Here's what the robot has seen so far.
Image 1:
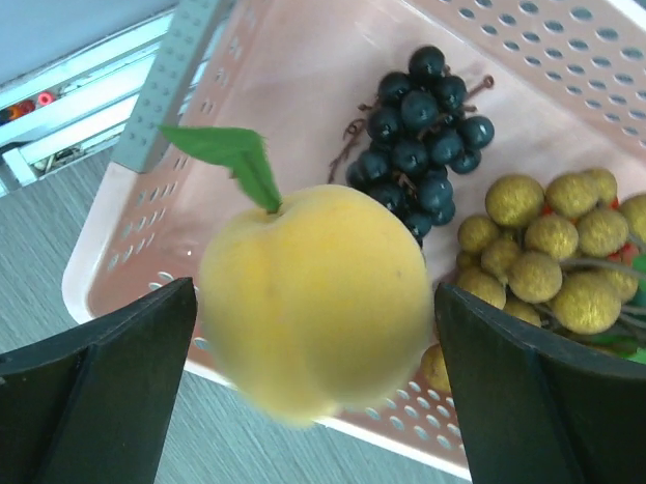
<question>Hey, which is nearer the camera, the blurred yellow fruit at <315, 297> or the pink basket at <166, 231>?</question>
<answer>The blurred yellow fruit.</answer>
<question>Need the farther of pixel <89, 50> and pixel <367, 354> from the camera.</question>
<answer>Pixel <89, 50>.</answer>
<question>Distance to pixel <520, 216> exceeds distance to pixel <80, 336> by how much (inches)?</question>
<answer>~4.2 inches.</answer>
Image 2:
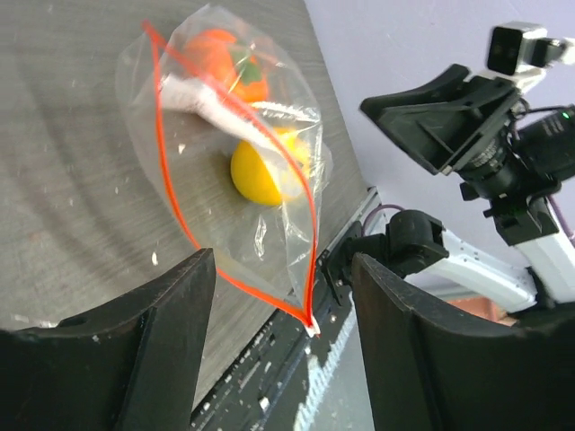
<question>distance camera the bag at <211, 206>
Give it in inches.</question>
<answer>~13.1 inches.</answer>
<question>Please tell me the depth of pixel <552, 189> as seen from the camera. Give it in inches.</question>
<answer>~14.5 inches.</answer>
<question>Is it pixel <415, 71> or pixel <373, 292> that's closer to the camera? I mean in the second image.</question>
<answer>Pixel <373, 292>.</answer>
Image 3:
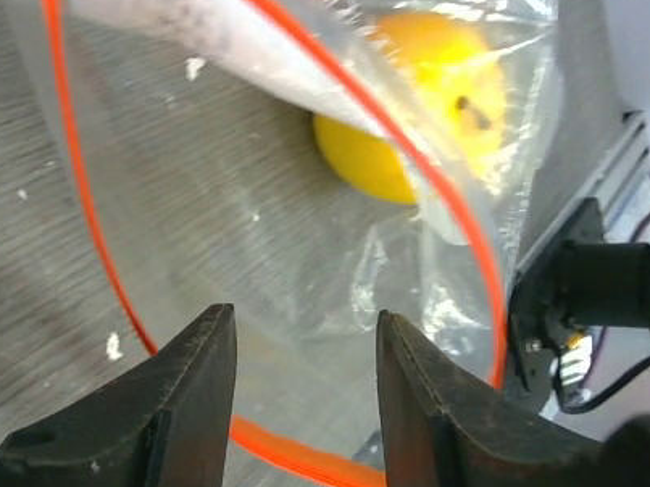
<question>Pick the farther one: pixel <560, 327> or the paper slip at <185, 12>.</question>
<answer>Pixel <560, 327>.</answer>
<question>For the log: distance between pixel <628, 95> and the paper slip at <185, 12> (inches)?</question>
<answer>~27.3 inches.</answer>
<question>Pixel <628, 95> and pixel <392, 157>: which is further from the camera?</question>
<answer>Pixel <628, 95>.</answer>
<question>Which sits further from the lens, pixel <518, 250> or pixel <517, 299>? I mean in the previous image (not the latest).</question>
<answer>Pixel <517, 299>.</answer>
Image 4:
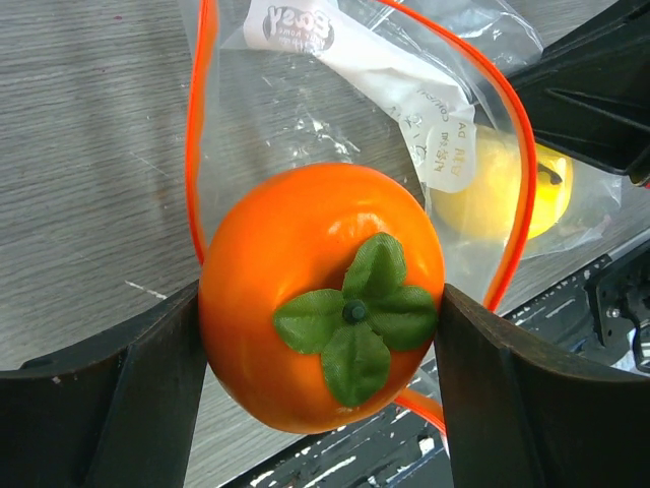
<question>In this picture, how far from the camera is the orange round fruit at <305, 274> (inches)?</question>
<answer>~4.3 inches.</answer>
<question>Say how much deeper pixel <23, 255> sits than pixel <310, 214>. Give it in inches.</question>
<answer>~2.4 inches.</answer>
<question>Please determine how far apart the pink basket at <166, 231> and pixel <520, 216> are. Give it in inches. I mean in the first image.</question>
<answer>~7.3 inches.</answer>
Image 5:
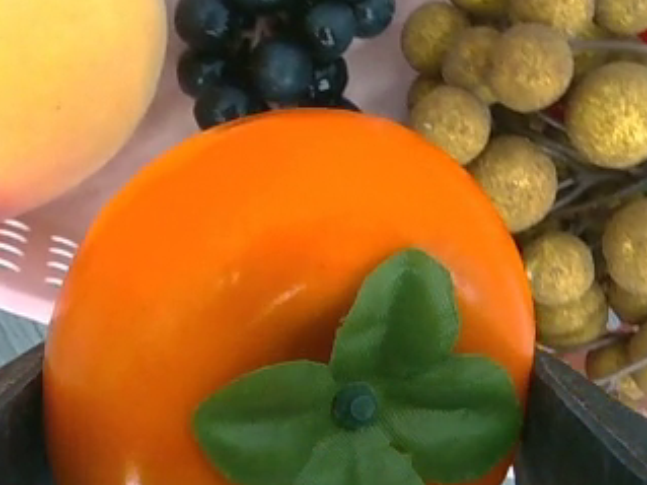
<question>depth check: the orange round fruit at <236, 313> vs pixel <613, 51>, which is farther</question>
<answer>Pixel <613, 51>.</answer>
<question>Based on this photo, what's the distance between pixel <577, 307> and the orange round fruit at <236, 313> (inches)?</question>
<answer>~6.2 inches.</answer>
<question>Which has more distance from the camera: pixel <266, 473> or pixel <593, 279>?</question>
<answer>Pixel <593, 279>.</answer>
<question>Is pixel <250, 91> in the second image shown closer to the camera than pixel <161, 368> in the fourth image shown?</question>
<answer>Nope.</answer>
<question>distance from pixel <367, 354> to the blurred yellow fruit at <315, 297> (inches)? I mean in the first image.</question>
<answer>~0.9 inches.</answer>
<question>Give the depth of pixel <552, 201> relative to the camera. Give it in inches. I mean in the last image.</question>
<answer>~9.0 inches.</answer>
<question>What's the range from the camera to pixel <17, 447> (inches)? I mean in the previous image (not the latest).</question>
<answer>~2.3 inches.</answer>
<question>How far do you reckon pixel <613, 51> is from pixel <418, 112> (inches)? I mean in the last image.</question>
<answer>~2.3 inches.</answer>
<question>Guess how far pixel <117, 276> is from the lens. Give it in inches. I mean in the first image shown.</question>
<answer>~6.9 inches.</answer>
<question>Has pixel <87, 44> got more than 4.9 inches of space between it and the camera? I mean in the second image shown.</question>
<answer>Yep.</answer>
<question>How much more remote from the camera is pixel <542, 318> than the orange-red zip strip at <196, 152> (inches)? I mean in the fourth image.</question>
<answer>~5.4 inches.</answer>
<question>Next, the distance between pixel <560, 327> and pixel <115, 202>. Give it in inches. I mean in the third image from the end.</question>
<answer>~14.3 inches.</answer>
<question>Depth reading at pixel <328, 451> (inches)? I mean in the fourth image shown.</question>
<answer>~9.9 inches.</answer>
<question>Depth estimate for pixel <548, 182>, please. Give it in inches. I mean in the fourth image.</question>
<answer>~8.7 inches.</answer>
